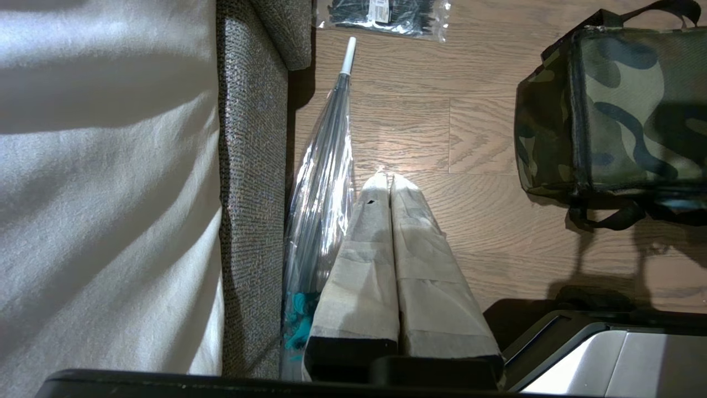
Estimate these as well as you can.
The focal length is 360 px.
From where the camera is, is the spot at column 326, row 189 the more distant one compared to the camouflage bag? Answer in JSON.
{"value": true}
